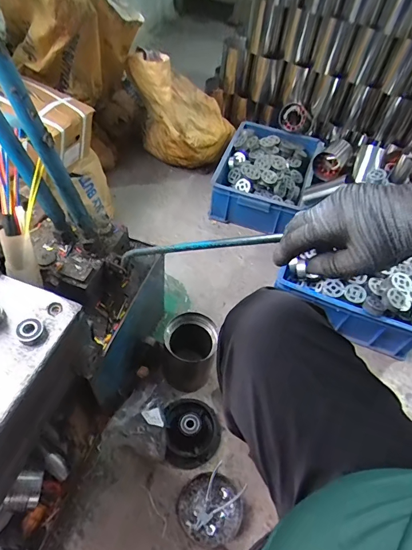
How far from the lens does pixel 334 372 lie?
1.436 ft

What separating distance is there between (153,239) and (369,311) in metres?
0.673

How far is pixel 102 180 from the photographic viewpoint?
1.169 meters

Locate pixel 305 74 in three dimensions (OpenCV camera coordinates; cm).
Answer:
(38.3, -76.6, 144.6)

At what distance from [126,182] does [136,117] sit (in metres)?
0.241

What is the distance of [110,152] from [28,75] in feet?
1.154

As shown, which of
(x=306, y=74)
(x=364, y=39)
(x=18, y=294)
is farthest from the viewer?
(x=306, y=74)

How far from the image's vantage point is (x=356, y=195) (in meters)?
0.361

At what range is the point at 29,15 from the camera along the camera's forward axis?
1.005 meters

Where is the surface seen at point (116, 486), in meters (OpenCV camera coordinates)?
(-0.183, 0.431, 0.772)

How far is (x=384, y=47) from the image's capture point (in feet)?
4.212

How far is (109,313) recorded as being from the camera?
73.4cm

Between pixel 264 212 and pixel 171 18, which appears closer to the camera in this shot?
pixel 264 212

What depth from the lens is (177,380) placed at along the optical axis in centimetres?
89.0

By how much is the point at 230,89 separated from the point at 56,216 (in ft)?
4.146

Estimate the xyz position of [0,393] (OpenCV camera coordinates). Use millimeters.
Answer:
(-239, 138, 440)

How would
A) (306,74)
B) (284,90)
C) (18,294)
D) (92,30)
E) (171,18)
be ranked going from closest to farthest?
(18,294) < (92,30) < (306,74) < (284,90) < (171,18)

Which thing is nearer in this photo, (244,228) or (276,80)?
(244,228)

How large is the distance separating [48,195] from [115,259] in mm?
157

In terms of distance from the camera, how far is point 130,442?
0.799 meters

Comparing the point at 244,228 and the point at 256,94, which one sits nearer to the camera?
the point at 244,228

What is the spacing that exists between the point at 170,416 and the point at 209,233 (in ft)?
2.008

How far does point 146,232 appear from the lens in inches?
47.69
